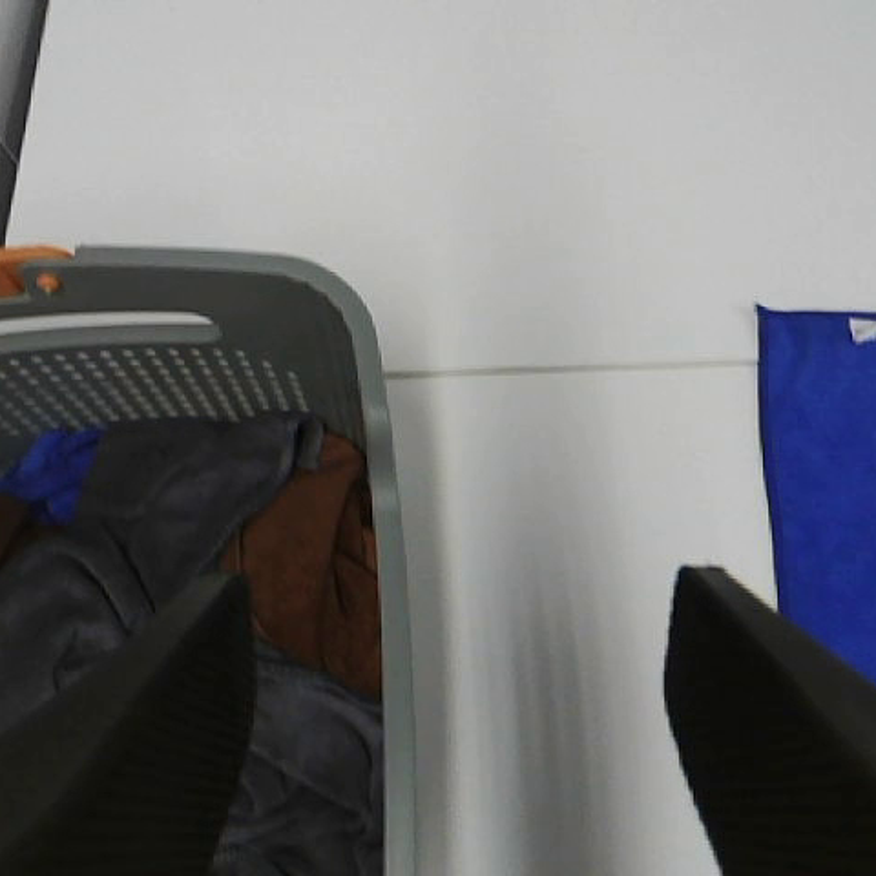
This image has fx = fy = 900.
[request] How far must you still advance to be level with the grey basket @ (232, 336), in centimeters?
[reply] The fingertips would draw level with the grey basket @ (232, 336) after a forward move of 29.3 cm.
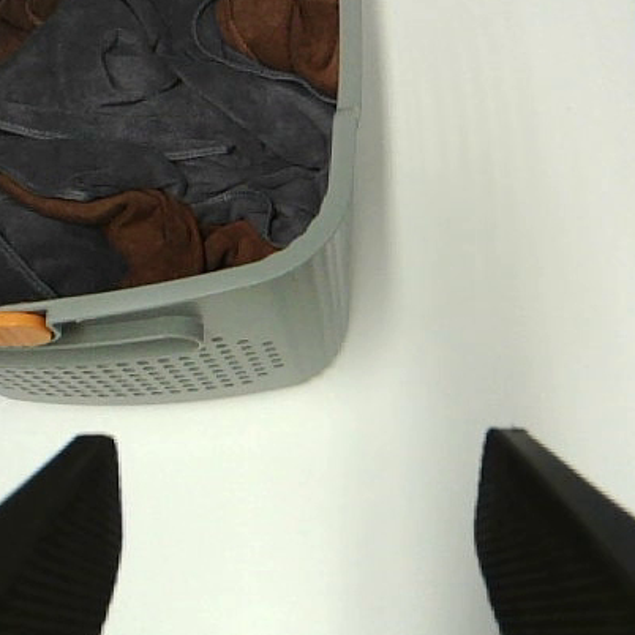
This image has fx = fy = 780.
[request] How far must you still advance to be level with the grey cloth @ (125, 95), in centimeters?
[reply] The fingertips would draw level with the grey cloth @ (125, 95) after a forward move of 40.9 cm.
